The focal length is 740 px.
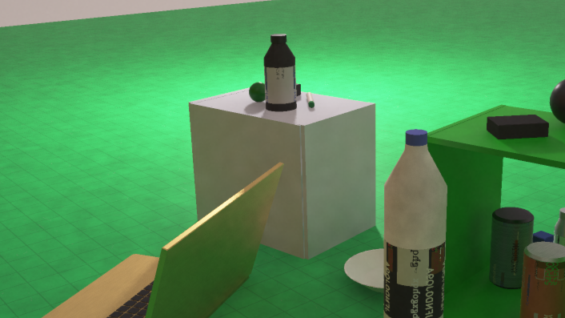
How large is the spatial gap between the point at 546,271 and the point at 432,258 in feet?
0.541

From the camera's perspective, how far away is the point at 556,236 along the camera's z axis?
4.175 ft

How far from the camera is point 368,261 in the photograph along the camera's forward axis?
1.313m

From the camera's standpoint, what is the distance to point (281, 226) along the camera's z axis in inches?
54.58

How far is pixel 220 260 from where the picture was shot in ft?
3.641

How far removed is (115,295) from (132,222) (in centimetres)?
35.4

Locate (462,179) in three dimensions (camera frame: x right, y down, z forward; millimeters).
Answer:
(284, 33, 1164)

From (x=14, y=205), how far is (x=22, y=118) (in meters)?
0.871

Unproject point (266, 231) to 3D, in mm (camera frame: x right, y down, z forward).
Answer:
(-31, 139, 1420)

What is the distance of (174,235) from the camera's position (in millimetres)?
1495

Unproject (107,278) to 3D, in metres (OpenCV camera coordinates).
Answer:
(-0.303, 0.207, 1.297)

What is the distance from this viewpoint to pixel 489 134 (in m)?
1.065

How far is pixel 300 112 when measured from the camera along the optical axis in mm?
1380

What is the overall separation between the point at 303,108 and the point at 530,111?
0.426 meters

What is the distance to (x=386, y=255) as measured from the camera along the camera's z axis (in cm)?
105.0

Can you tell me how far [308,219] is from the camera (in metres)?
1.341
